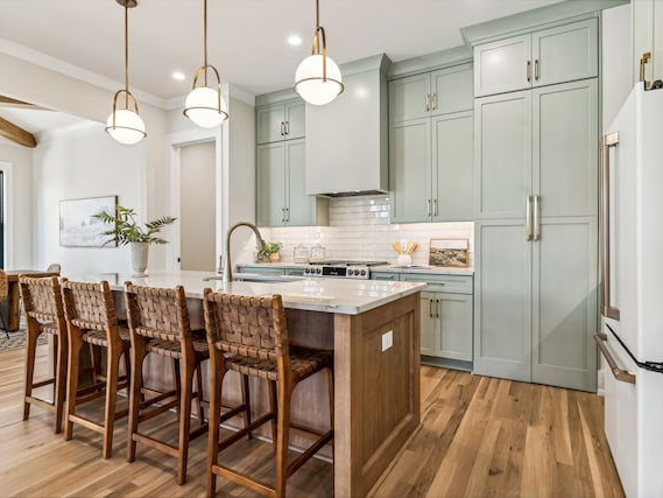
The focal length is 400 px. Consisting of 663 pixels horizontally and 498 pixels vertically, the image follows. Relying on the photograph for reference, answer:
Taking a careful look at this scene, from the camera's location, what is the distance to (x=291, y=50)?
3967 mm

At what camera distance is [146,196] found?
16.9 ft

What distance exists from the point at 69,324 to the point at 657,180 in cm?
300

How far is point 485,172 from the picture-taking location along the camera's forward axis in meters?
3.46

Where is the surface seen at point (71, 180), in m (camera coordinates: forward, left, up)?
(6.74, 4.30, 1.14)

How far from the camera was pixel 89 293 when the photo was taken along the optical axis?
227 cm

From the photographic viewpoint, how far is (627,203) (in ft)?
5.43

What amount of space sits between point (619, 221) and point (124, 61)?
15.2 ft

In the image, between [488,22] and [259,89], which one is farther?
[259,89]

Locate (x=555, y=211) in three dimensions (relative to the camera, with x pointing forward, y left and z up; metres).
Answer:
(3.17, -1.79, 0.30)

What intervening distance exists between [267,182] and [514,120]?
2949mm

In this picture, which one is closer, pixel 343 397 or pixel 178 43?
pixel 343 397

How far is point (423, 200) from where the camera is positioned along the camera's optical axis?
3991 millimetres

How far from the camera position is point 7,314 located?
5321mm

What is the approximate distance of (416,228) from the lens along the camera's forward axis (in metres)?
4.36

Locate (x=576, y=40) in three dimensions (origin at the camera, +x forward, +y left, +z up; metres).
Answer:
(3.10, -1.91, 1.63)

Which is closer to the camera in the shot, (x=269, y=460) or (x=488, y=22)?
(x=269, y=460)

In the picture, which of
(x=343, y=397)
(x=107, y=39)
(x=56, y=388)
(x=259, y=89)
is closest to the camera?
(x=343, y=397)

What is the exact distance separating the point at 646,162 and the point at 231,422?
8.14 ft

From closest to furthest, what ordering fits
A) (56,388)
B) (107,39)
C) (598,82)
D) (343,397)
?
1. (343,397)
2. (56,388)
3. (598,82)
4. (107,39)

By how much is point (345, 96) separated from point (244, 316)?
3.21 meters

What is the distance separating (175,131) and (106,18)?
197cm

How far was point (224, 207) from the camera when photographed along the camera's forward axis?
484cm
